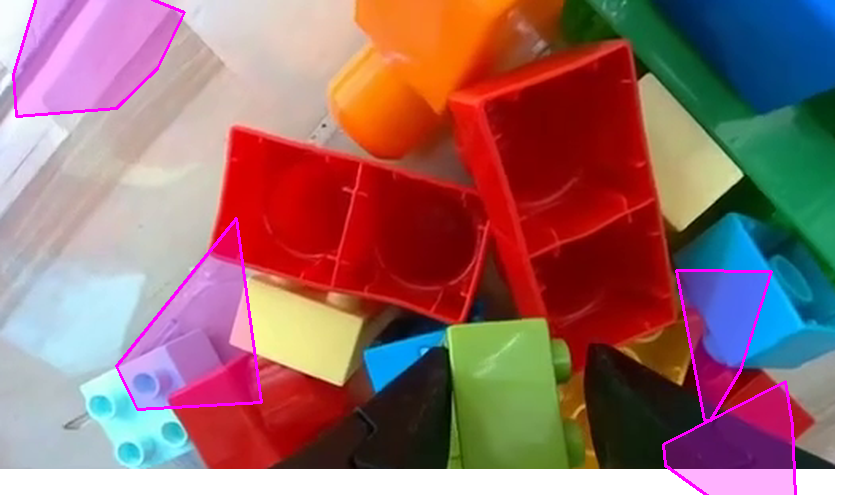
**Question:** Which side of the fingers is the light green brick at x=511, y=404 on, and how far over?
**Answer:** Left by 0.3 cm.

